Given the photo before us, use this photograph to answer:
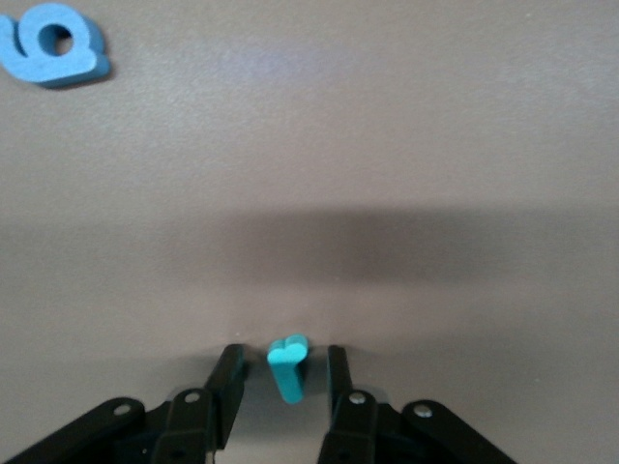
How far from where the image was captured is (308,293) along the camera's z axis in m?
0.153

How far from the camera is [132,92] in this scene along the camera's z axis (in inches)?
5.47

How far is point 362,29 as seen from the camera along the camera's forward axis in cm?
13.7

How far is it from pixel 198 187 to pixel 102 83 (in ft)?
0.169

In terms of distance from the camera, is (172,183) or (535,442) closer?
(172,183)

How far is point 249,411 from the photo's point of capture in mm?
161

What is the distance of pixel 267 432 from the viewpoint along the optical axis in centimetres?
16.3

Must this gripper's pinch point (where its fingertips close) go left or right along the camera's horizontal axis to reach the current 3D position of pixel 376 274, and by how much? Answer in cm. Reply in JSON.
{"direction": "right", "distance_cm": 3.7}

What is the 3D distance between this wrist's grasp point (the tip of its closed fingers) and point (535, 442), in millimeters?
116

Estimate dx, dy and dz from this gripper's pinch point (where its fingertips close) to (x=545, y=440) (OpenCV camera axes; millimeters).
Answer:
(116, 33, 3)

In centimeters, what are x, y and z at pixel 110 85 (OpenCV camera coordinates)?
(-7.5, -5.5, 13.8)

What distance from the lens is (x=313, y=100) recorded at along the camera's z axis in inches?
5.55

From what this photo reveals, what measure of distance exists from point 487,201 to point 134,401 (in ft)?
0.473

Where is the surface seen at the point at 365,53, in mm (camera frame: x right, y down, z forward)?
(20, -67, 139)

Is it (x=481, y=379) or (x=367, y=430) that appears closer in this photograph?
(x=367, y=430)

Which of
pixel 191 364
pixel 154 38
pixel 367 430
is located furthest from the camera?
pixel 191 364

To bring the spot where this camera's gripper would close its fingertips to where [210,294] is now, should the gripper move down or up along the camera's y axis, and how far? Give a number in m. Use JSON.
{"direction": "up", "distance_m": 0.035}

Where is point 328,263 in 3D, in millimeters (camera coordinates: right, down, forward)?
(7, 12, 151)

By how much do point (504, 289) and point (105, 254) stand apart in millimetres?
163

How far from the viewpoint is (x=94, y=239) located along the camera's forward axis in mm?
148

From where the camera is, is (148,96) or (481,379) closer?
(148,96)

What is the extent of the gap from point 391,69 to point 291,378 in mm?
126

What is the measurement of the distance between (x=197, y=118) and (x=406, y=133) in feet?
0.262

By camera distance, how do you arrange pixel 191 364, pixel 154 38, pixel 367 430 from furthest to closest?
1. pixel 191 364
2. pixel 154 38
3. pixel 367 430

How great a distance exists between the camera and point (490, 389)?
0.162 metres

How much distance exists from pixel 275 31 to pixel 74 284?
127mm

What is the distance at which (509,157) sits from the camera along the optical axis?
146 millimetres
